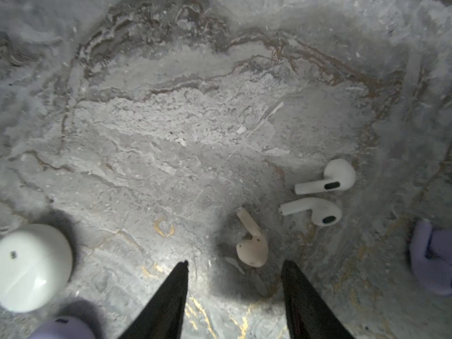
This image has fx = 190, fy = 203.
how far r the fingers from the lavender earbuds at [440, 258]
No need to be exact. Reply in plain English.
Distance from the claw tips to the lavender earbuds at [440, 258] is estimated at 105 mm.
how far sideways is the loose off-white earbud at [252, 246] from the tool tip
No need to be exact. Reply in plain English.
The side-to-side move that centers the gripper on the loose off-white earbud at [252, 246] is 11 mm to the right.
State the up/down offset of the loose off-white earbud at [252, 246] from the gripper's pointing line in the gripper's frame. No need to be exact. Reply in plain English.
To line the gripper up with the loose off-white earbud at [252, 246] in its own frame, it must move 2 mm up.
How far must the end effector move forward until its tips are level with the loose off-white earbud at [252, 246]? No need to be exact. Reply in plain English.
To be level with the loose off-white earbud at [252, 246], the gripper must still advance 13 mm.
